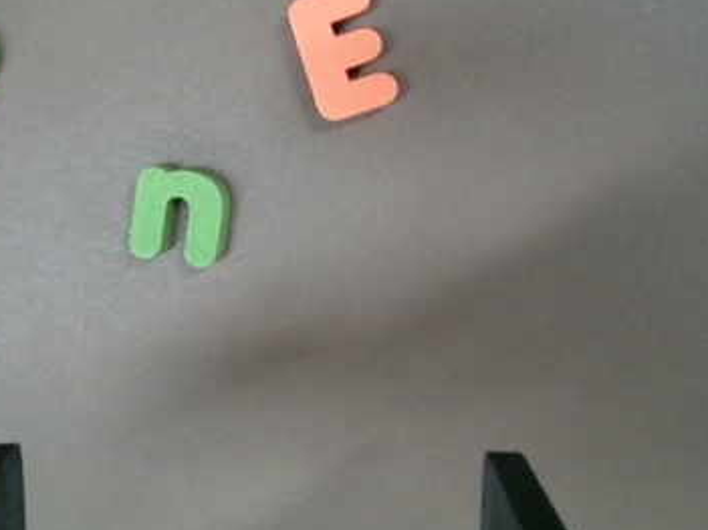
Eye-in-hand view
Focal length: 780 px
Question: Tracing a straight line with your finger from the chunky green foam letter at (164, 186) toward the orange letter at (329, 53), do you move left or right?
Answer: right

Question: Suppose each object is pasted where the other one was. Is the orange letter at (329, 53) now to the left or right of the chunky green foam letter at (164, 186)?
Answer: left

